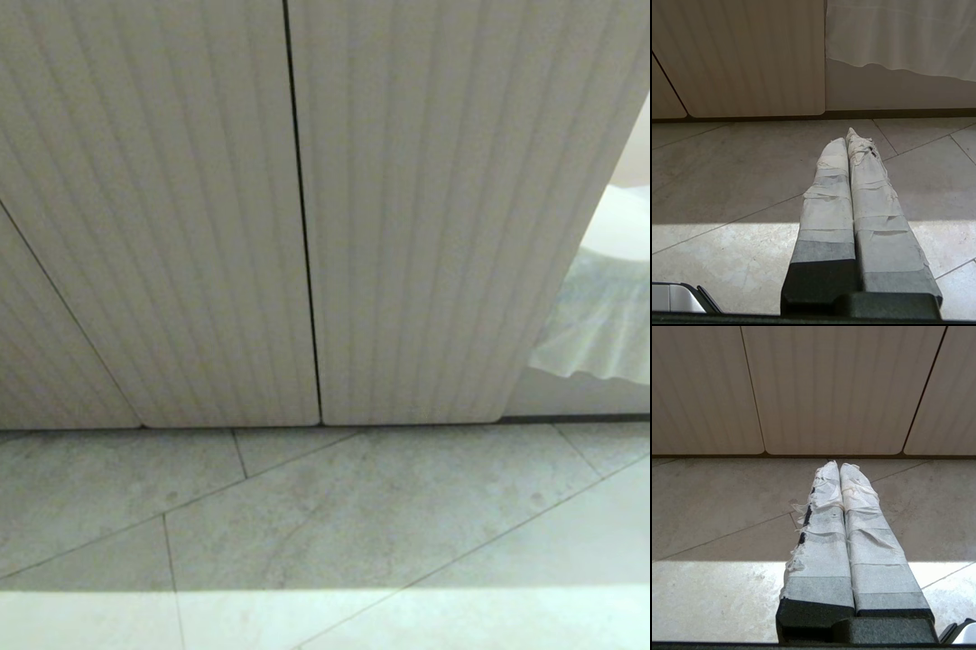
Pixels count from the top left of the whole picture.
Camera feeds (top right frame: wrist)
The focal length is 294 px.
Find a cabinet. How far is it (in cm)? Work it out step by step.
Pixel: (735, 55)
Endpoints: (657, 57), (823, 57)
Size in pixels = 823 - 657 = 166 px
Real size: about 42.0 cm
Depth = focal length * real size / size in pixels = 294 * 42.0 / 166 = 74.4 cm
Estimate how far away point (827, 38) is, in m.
0.699
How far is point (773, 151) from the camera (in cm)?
90.6
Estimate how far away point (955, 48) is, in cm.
71.6
